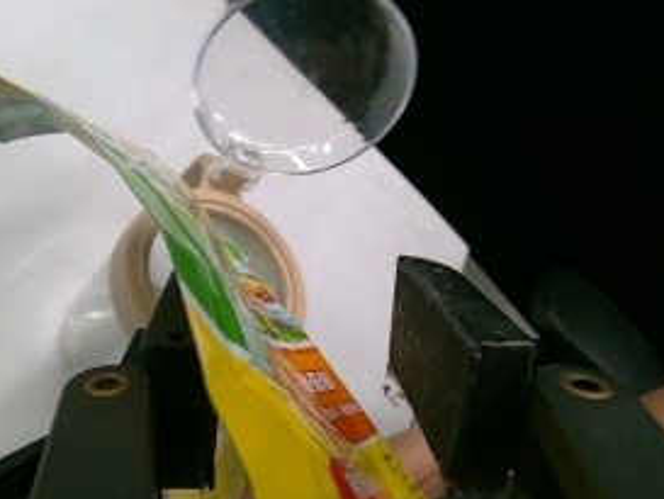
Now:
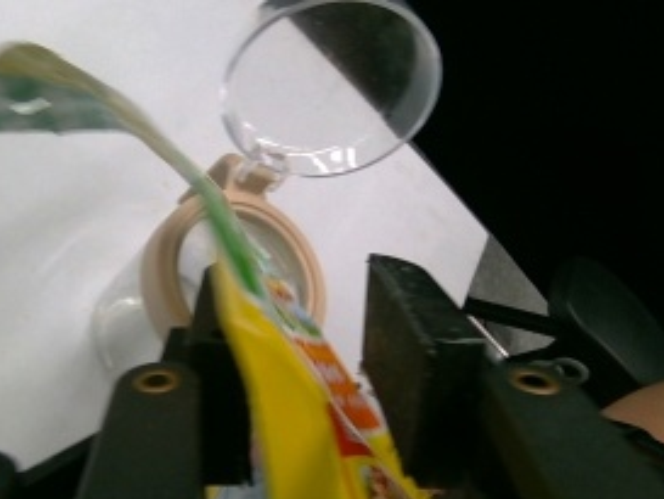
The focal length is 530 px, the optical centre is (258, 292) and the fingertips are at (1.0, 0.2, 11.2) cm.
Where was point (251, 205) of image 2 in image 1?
[227, 205]
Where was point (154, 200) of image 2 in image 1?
[127, 209]
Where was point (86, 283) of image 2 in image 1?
[55, 292]
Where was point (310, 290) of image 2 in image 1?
[289, 293]
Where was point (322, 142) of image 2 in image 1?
[298, 139]
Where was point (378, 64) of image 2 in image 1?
[351, 58]
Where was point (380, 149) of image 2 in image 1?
[359, 144]
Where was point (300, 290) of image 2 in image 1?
[279, 293]
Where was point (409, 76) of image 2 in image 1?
[385, 69]
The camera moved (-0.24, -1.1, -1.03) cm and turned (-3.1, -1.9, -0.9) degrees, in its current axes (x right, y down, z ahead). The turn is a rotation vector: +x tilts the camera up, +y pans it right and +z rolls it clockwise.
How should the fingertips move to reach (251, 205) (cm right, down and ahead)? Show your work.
Same point in image 1: (227, 205)
Lens distortion: small
Corrected for the turn = (227, 205) rotated by (3.1, 1.9, 0.9) degrees = (246, 175)
Parallax in y = 175 - 205 = -30 px
Pixels from centre = 175 - 292 = -117 px
Depth = (focal length * move down - pixels from centre * move ahead) / parallax = (530 * (-1.1) - (-117) * (-1.03)) / (-30) = (-583 - 120.51) / (-30) = -703.51 / (-30) = 23.5 cm
Right of the camera = (x - centre x) * depth / focal length = (251 - 258) * 23.5 / 530 = -0.3 cm
Down from the camera = (y - centre y) * depth / focal length = (205 - 292) * 23.5 / 530 = -3.9 cm
From the fingertips = (right, down, depth) - fingertips = (-0.3, -3.9, 23.5) - (1.0, 0.2, 11.2) = (-1.3, -4.1, 12.3) cm
Is that point where the fingertips would close? no
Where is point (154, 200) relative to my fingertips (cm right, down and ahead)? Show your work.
Same point in image 1: (127, 209)
Lens distortion: small
Corrected for the turn = (127, 209) rotated by (3.1, 1.9, 0.9) degrees = (146, 178)
Parallax in y = 178 - 200 = -22 px
Pixels from centre = 178 - 292 = -114 px
Depth = (focal length * move down - pixels from centre * move ahead) / parallax = (530 * (-1.1) - (-114) * (-1.03)) / (-22) = (-583 - 117.42) / (-22) = -700.42 / (-22) = 31.8 cm
Right of the camera = (x - centre x) * depth / focal length = (154 - 258) * 31.8 / 530 = -6.2 cm
Down from the camera = (y - centre y) * depth / focal length = (200 - 292) * 31.8 / 530 = -5.5 cm
From the fingertips = (right, down, depth) - fingertips = (-6.2, -5.5, 31.8) - (1.0, 0.2, 11.2) = (-7.2, -5.7, 20.6) cm
Is that point where the fingertips would close? no
